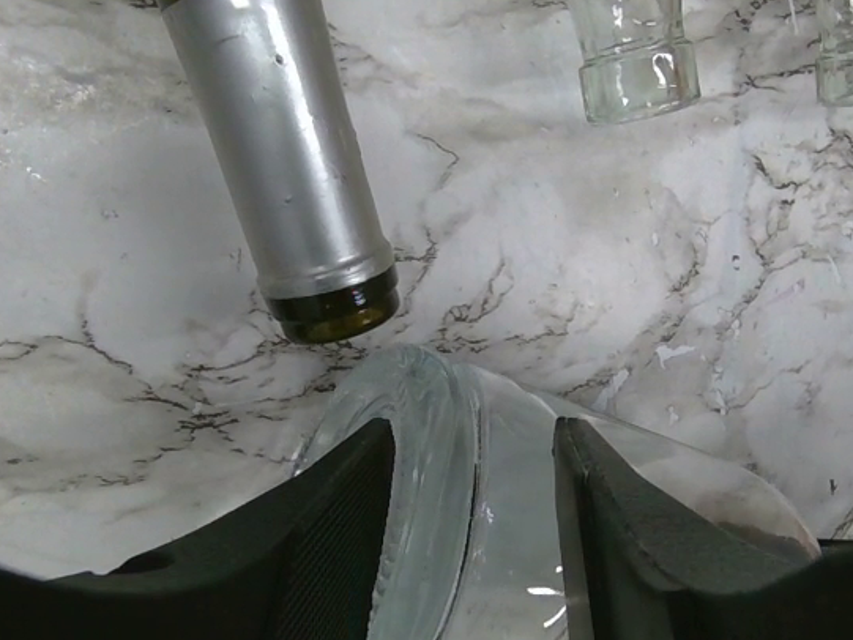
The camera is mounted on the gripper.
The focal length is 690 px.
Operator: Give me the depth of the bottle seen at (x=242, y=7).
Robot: That's 120 mm.
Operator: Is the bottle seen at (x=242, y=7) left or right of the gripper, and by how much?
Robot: Maybe 39 mm to the left.
